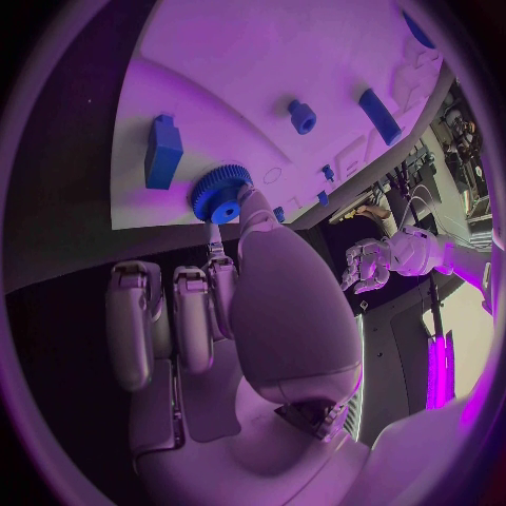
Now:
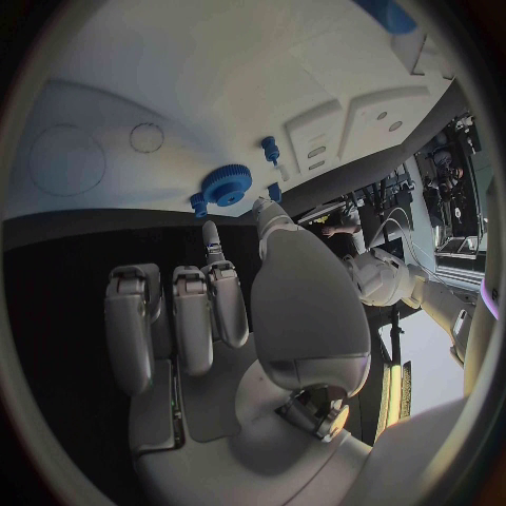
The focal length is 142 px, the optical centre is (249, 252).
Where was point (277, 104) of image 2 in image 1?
[334, 147]
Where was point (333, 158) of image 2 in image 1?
[361, 163]
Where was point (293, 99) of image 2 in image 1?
[342, 142]
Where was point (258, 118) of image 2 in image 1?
[324, 156]
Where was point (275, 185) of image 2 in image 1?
[323, 192]
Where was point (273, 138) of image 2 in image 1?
[329, 164]
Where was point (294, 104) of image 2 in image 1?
[342, 145]
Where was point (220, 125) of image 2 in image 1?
[306, 164]
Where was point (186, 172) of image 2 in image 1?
[278, 193]
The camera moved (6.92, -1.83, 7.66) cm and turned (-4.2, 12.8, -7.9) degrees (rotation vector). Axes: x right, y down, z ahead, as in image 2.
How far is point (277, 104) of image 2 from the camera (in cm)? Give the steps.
Match in image 1: (334, 147)
Lens distortion: too large to triangulate
Estimated depth ≈ 8.1 cm
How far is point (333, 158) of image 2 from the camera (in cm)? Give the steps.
Match in image 1: (361, 163)
Lens distortion: too large to triangulate
Estimated depth ≈ 17.4 cm
